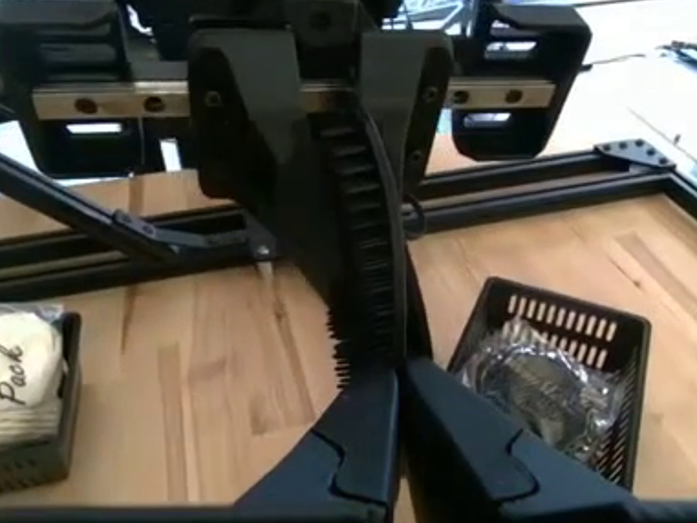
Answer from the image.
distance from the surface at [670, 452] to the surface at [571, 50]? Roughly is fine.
Looks like 29 cm.
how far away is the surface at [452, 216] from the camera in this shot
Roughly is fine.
That's 56 cm.
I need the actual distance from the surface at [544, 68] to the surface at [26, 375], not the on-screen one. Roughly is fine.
33 cm or so.
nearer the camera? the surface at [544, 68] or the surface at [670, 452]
The surface at [544, 68] is the nearer one.
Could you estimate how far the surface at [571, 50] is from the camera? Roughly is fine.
Roughly 20 cm from the viewpoint.
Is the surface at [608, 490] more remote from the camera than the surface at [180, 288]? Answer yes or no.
no
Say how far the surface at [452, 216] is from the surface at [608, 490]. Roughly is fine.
The distance is about 52 cm.
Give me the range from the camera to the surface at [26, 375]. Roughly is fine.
Close to 35 cm.
